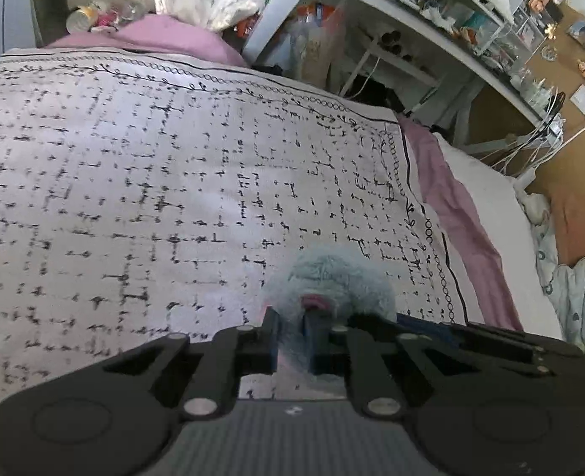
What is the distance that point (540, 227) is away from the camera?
64.8 centimetres

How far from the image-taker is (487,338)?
0.485ft

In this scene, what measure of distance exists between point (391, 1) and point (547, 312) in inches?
27.44

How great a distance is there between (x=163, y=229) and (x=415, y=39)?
3.134ft

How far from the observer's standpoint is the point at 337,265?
0.523 feet

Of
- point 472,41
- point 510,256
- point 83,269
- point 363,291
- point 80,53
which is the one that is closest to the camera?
point 363,291

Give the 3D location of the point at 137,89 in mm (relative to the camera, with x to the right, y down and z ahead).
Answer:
(-208, -199, 350)

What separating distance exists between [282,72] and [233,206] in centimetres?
73.5

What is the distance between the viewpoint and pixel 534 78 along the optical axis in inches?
26.59

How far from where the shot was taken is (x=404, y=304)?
0.322 metres

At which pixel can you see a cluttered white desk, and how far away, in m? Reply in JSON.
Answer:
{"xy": [423, 20], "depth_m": 0.460}

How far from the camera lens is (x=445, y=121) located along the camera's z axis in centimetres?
117.0

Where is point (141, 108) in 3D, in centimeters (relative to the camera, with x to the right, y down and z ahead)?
(-19.0, -16.2, 33.7)

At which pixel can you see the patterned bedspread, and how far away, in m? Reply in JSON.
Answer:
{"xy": [127, 168], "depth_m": 0.287}

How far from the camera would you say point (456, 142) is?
3.736 feet

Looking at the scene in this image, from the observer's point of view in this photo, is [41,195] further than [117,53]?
No

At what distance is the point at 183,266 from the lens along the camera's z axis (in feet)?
0.825

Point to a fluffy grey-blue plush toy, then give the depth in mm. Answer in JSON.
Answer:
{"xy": [332, 274], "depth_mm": 157}

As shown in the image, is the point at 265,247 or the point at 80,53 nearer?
the point at 265,247

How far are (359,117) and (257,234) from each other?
0.347 meters
